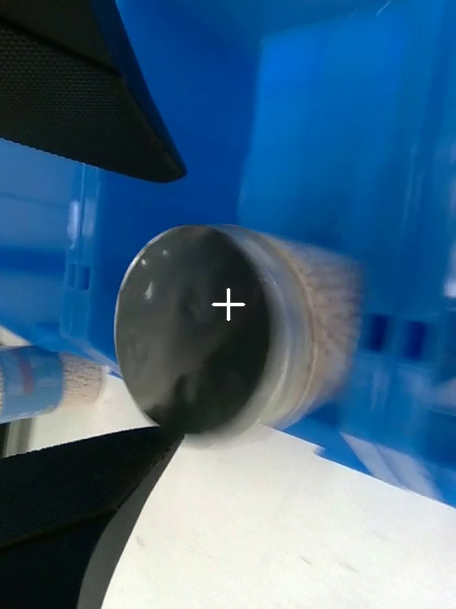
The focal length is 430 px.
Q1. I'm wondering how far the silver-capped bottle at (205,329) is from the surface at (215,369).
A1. 1 centimeter

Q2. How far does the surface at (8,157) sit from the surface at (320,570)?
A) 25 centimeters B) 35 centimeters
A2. B)

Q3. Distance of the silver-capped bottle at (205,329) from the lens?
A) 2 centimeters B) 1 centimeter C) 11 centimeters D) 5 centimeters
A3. C)

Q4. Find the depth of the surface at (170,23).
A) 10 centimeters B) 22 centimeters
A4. B)

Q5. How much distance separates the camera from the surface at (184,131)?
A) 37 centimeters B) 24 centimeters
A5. B)

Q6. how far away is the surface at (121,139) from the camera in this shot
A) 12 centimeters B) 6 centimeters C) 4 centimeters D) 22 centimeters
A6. A)

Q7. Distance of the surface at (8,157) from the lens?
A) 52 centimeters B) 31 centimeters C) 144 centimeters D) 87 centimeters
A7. B)

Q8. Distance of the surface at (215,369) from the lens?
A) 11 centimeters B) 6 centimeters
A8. A)

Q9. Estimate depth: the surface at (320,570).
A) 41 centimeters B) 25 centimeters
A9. B)

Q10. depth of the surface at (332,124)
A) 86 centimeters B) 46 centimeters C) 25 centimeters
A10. C)

